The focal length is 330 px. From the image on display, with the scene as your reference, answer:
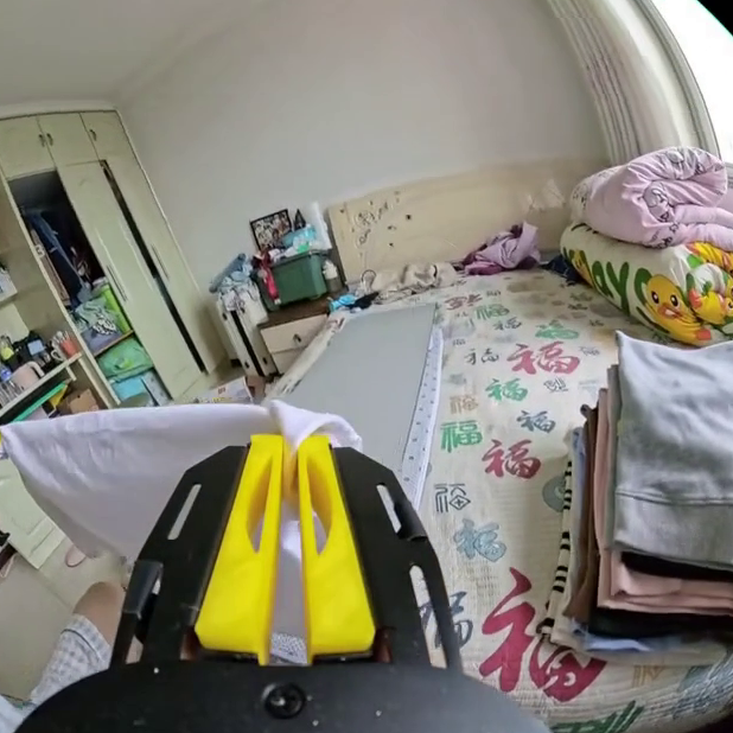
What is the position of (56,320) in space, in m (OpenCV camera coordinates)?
(-2.165, -0.479, 1.757)

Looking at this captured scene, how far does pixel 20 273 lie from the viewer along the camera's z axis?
1.60 metres

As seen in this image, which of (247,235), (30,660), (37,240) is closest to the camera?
(30,660)

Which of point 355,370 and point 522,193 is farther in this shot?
point 522,193

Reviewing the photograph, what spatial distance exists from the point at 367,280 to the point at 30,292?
247.3 centimetres

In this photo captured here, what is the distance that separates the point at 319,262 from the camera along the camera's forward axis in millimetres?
2389

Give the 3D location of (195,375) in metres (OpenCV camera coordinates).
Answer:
(-1.596, 0.031, 2.896)

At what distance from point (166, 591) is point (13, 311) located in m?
3.27

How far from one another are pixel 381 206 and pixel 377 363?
61.29 inches

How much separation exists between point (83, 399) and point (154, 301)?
1058mm

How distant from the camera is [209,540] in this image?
6.4 centimetres

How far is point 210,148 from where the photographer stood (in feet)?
7.75

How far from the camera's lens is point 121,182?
223.1 cm

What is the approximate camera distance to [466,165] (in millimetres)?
2083

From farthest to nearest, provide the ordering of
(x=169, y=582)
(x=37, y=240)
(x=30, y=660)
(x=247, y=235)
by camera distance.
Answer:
1. (x=247, y=235)
2. (x=37, y=240)
3. (x=30, y=660)
4. (x=169, y=582)

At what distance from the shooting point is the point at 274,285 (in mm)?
2416

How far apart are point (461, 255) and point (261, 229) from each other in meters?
1.56

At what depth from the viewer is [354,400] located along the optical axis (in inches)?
40.27

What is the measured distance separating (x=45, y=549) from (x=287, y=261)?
107.04 inches

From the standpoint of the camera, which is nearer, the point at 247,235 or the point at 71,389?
the point at 71,389

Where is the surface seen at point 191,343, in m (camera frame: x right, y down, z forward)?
(-1.605, -0.276, 2.874)

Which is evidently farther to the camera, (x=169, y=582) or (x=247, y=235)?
(x=247, y=235)

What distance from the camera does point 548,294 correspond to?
149.3 centimetres
